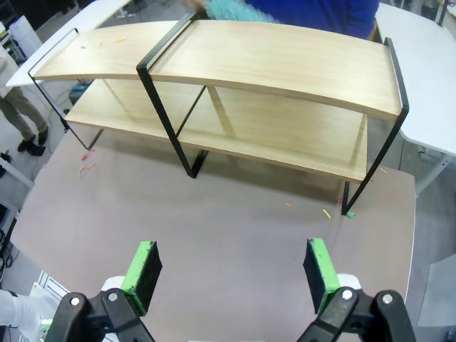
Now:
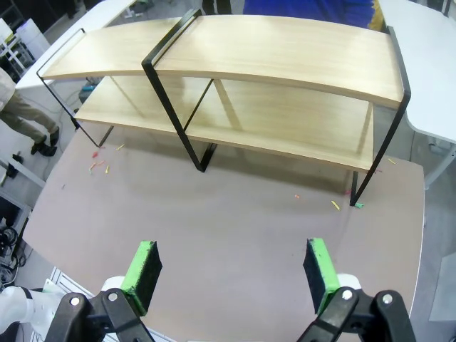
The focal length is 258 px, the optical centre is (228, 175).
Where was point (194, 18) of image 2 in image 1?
[191, 22]
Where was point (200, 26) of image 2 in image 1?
[197, 31]
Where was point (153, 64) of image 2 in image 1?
[148, 69]
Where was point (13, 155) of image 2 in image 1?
[2, 154]
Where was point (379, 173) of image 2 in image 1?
[371, 182]
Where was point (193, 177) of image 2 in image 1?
[184, 183]
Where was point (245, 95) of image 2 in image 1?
[239, 102]
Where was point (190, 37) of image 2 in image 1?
[186, 42]
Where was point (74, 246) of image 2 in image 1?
[62, 250]
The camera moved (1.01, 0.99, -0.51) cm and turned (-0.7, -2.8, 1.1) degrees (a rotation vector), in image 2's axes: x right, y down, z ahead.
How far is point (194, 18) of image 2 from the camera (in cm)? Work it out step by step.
In image 1: (191, 22)
Lens distortion: too large to triangulate
Depth by eye ≈ 46.8 cm
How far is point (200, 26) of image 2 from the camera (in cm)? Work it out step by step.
In image 1: (197, 31)
Lens distortion: too large to triangulate
Depth by eye ≈ 45.1 cm
